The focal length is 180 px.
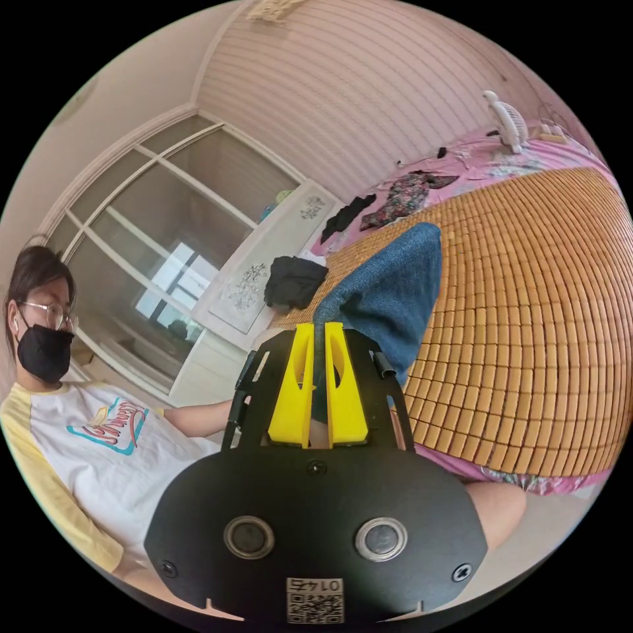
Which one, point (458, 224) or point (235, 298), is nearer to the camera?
point (458, 224)

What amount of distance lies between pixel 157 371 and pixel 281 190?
2.095 meters

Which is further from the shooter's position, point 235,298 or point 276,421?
point 235,298

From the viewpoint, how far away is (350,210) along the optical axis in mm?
1353

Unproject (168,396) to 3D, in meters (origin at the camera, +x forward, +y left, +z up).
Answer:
(1.118, 1.198, -0.582)

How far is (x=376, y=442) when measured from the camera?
5.5 centimetres

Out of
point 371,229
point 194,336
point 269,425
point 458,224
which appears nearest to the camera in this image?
point 269,425

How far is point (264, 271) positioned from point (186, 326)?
29.77 inches

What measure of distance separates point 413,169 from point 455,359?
142.5 cm

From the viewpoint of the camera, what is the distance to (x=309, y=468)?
0.147 ft

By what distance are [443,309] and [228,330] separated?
4.197 feet

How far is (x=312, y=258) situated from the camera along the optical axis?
3.574 ft

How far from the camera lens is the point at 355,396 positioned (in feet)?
0.231

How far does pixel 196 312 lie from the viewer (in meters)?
1.144

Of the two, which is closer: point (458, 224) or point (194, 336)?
point (458, 224)

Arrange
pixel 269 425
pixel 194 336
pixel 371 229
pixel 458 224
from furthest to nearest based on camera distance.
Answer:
pixel 194 336 > pixel 371 229 > pixel 458 224 > pixel 269 425

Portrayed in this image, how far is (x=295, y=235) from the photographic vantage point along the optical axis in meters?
1.533

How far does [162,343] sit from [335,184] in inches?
88.25

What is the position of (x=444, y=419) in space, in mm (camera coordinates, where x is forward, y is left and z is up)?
(246, -216, -162)

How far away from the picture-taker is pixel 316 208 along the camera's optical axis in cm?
165.8

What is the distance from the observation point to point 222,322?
1220 millimetres

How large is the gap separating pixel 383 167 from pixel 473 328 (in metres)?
1.811

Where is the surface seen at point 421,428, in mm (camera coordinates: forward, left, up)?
(267, -183, -187)
